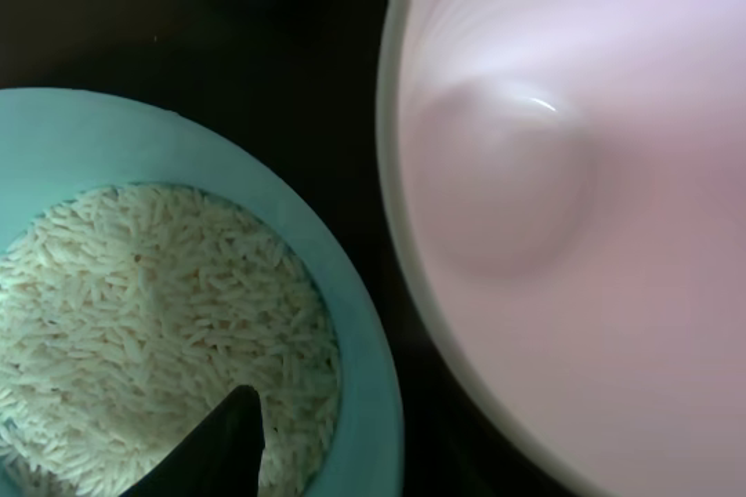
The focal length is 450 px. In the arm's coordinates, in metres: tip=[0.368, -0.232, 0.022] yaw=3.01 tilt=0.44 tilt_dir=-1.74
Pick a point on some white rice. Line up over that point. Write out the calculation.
White rice: at (144, 304)
Where the gripper would land: (335, 383)
Offset right in the picture ≈ -0.050 m
Offset up in the picture ≈ 0.019 m
Picture right, in the arm's axes = (cos(yaw), sin(yaw)) = (cos(3.01), sin(3.01)) = (-0.991, 0.131)
Picture up, in the arm's axes = (-sin(yaw), cos(yaw)) = (-0.131, -0.991)
Move = offset right × picture right + offset up × picture up = -0.050 × (-0.991, 0.131) + 0.019 × (-0.131, -0.991) = (0.047, -0.025) m
New position = tip + move = (0.368, -0.232) + (0.047, -0.025) = (0.415, -0.257) m
Length of the move = √(0.047² + (-0.025)²) = 0.053 m
Lined up already (within 0.02 m)? 0.053 ≥ 0.02, so no
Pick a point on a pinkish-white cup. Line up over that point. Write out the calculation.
Pinkish-white cup: at (558, 207)
Where the gripper would land: (335, 383)
Offset right in the picture ≈ 0.058 m
Offset up in the picture ≈ 0.045 m
Picture right, in the arm's axes = (cos(yaw), sin(yaw)) = (cos(3.01), sin(3.01)) = (-0.991, 0.131)
Picture up, in the arm's axes = (-sin(yaw), cos(yaw)) = (-0.131, -0.991)
Move = offset right × picture right + offset up × picture up = 0.058 × (-0.991, 0.131) + 0.045 × (-0.131, -0.991) = (-0.063, -0.037) m
New position = tip + move = (0.368, -0.232) + (-0.063, -0.037) = (0.305, -0.269) m
Length of the move = √((-0.063)² + (-0.037)²) = 0.073 m
Lined up already (within 0.02 m)? 0.073 ≥ 0.02, so no
